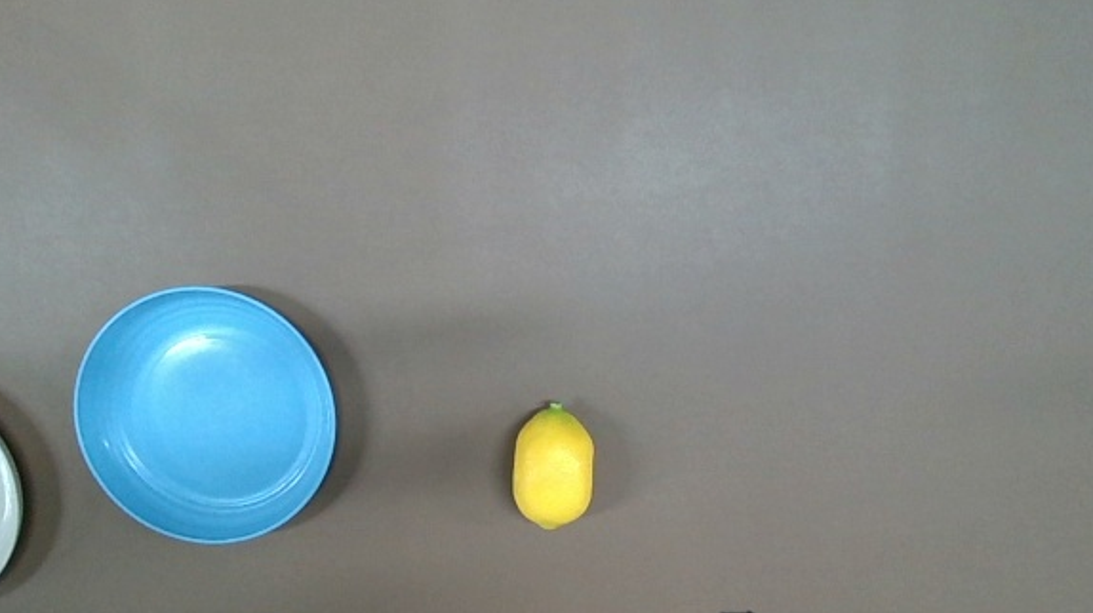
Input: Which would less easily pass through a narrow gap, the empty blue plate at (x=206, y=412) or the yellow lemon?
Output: The empty blue plate.
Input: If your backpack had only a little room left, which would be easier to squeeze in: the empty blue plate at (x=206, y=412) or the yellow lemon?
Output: The yellow lemon.
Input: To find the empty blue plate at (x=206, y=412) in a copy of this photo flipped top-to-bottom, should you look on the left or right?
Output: Left.
